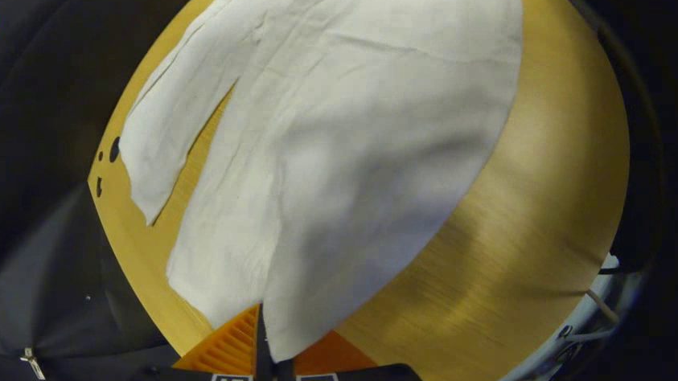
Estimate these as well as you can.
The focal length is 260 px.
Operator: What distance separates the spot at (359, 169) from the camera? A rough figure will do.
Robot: About 0.13 m from the camera.
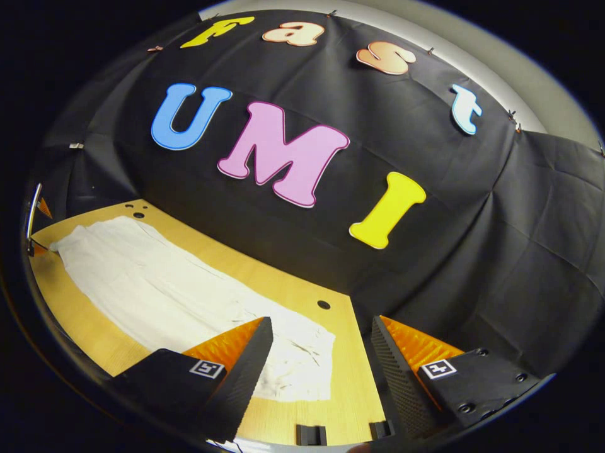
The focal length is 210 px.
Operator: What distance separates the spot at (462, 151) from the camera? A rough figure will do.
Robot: About 0.55 m from the camera.
